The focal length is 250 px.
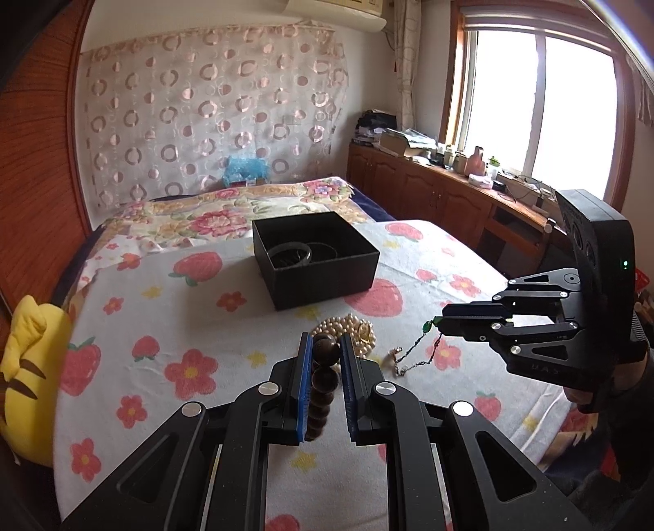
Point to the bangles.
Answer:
(291, 254)

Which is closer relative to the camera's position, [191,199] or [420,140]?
[191,199]

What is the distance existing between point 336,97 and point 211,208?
1.55 metres

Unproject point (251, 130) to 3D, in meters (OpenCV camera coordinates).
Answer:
(-0.618, -1.218, 1.748)

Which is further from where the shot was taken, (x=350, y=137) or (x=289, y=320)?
(x=350, y=137)

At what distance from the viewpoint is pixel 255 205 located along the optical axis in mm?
1218

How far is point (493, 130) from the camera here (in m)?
1.36

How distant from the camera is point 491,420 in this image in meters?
0.18

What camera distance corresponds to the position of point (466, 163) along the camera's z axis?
1413 millimetres

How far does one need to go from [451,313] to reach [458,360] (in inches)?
3.53

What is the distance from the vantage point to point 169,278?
30.3 centimetres

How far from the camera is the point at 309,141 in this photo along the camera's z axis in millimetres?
1973

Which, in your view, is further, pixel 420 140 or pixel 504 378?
pixel 420 140

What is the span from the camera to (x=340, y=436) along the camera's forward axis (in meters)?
0.17

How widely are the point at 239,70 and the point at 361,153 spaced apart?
130.4cm

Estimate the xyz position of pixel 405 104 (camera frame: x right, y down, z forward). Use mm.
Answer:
(684, -1510, 1734)

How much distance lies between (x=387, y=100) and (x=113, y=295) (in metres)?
2.57

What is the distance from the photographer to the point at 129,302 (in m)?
0.25
